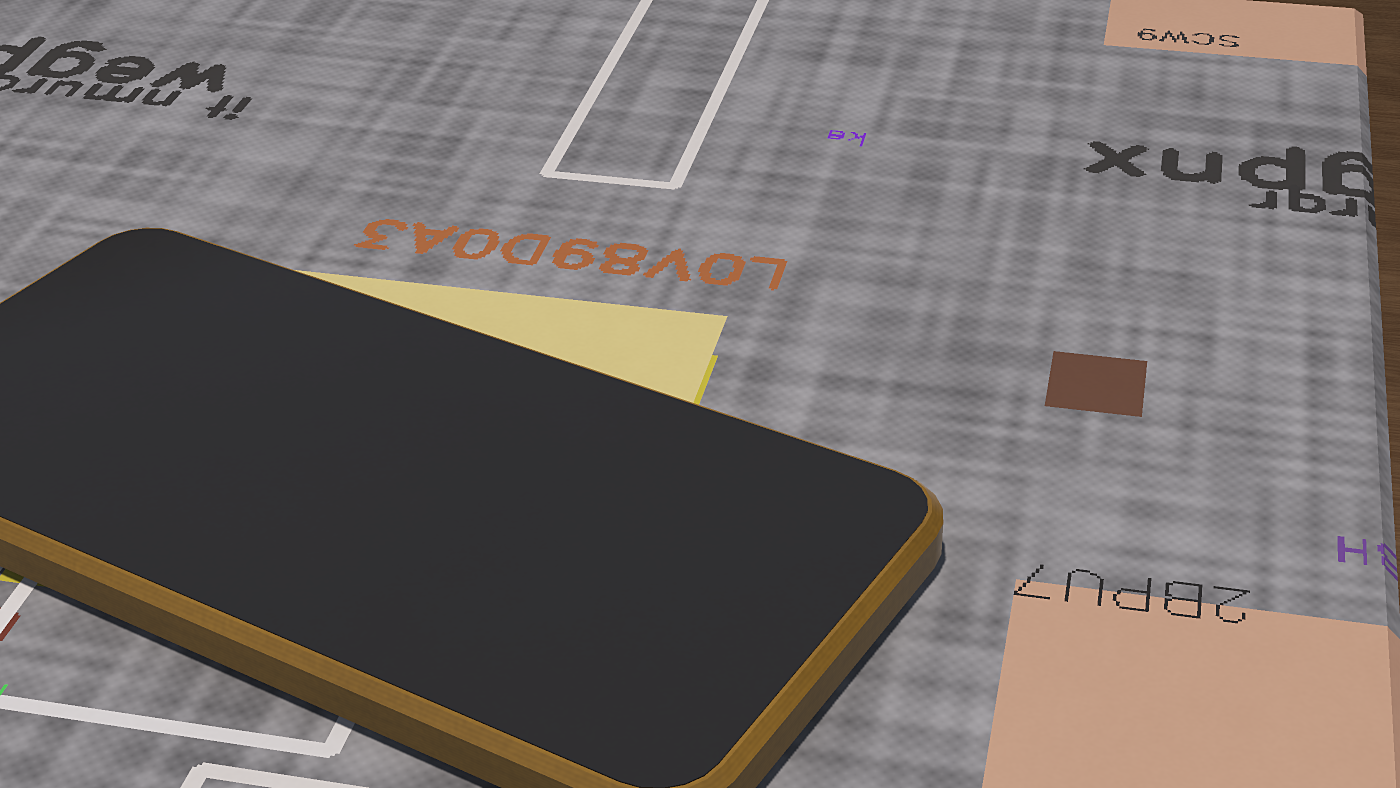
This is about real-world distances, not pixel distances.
- pixel x=54, y=323–pixel x=1305, y=175 distance: 7.9 in.
- pixel x=420, y=323–pixel x=549, y=685 distance: 3.2 in.
- pixel x=548, y=444–pixel x=7, y=287 distance: 4.1 in.
